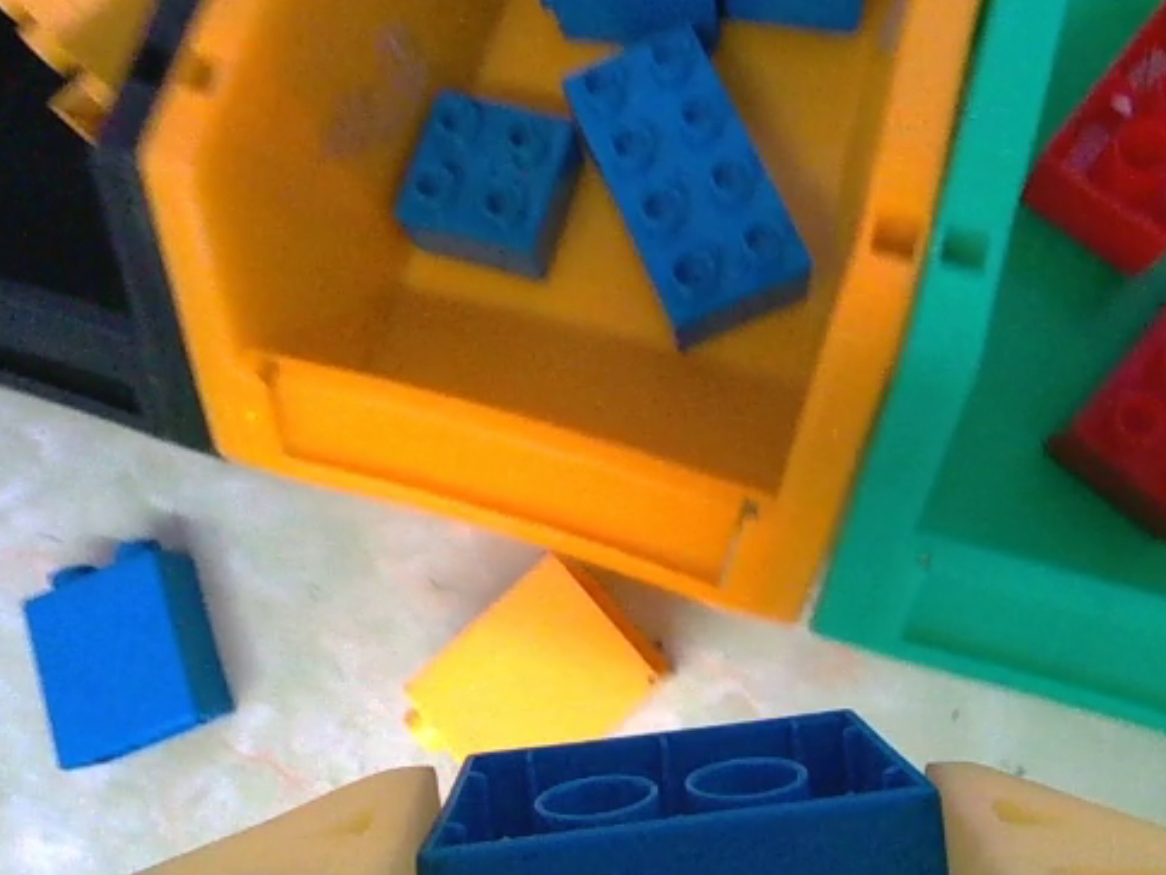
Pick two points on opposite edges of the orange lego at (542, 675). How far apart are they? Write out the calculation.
Actual size ≈ 4.0 cm
Edge pixels: (457, 756), (615, 607)
Size in the image = √((615 - 457)² + (756 - 607)²) = 217 px
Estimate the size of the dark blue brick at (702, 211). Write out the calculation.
Actual size ≈ 6.6 cm
Edge pixels: (628, 48), (751, 318)
Size in the image = √((751 - 628)² + (318 - 48)²) = 297 px
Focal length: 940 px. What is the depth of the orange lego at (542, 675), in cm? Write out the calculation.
Depth = focal length × actual size / size in the image = 940 × 4.0 / 217 = 17.3 cm
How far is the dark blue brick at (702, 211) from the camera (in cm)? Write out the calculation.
Depth = focal length × actual size / size in the image = 940 × 6.6 / 297 = 20.9 cm
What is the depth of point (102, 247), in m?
0.230
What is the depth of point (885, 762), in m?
0.092
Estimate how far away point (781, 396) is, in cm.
20.8
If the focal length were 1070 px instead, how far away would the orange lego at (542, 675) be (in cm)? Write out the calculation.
Depth = focal length × actual size / size in the image = 1070 × 4.0 / 217 = 19.7 cm
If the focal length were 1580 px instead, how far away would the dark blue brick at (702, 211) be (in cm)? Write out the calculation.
Depth = focal length × actual size / size in the image = 1580 × 6.6 / 297 = 35.1 cm
